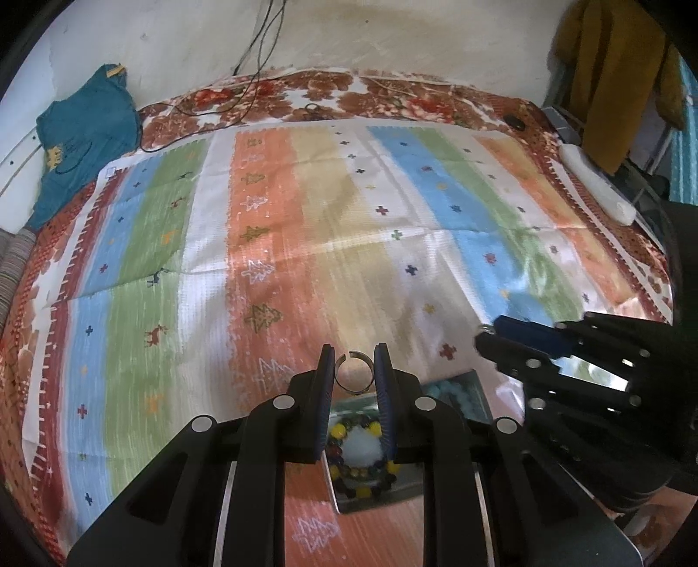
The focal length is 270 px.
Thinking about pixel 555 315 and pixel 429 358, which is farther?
pixel 555 315

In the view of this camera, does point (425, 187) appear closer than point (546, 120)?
Yes

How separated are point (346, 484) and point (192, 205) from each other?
1.433ft

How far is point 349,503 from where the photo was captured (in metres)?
0.18

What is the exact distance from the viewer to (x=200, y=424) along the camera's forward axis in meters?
0.06

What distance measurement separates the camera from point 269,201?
0.39 meters

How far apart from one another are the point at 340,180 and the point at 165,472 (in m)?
0.45

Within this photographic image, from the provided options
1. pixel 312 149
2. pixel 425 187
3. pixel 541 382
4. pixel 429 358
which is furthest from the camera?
pixel 312 149

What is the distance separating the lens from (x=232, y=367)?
0.799 feet

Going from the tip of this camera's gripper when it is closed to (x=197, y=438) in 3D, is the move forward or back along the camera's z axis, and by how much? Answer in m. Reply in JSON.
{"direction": "back", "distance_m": 0.076}

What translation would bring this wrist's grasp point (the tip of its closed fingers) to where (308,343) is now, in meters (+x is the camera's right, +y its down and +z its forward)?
(-0.047, 0.024, 0.145)

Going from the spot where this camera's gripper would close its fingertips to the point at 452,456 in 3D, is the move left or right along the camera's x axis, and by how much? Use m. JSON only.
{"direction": "right", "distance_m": 0.024}

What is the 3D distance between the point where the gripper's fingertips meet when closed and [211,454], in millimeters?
87

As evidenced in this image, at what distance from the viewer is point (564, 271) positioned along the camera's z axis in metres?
0.39

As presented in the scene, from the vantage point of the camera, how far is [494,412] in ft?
0.77

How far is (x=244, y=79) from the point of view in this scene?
62.6cm

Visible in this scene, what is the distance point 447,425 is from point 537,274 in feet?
1.37

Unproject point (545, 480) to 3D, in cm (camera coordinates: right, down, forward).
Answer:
(4.9, 4.9, 4.2)

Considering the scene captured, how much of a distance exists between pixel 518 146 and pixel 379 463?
93.2cm

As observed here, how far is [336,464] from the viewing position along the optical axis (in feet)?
0.66

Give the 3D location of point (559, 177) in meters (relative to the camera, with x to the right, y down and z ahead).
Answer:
(0.655, -0.353, 0.615)

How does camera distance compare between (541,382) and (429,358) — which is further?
(429,358)

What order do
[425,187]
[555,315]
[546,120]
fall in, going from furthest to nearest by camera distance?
[546,120], [425,187], [555,315]

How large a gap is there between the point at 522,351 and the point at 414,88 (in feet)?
3.02

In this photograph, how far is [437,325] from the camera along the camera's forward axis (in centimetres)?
30.1

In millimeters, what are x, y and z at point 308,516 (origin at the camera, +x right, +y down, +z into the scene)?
(-40, 202, 170)

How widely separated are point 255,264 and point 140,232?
0.23 meters
